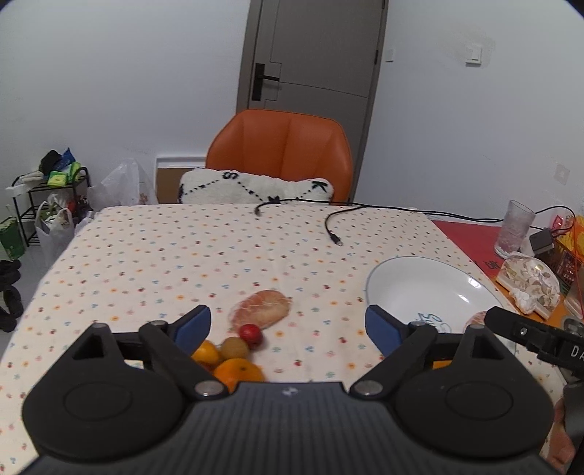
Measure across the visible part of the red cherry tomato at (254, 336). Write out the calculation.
Physical span: about 2.4 cm
Opposite edges: (243, 325), (261, 344)
Apparent span = sqrt((261 - 243)^2 + (344 - 325)^2) = 26 px
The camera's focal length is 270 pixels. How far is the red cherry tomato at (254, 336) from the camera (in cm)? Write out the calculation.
Depth = focal length * physical span / apparent span = 270 * 2.4 / 26 = 24.9 cm
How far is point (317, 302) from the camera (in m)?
0.316
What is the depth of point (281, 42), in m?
1.293
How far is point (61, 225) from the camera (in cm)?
112.7
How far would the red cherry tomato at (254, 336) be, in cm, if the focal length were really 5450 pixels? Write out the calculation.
Depth = focal length * physical span / apparent span = 5450 * 2.4 / 26 = 503.1 cm
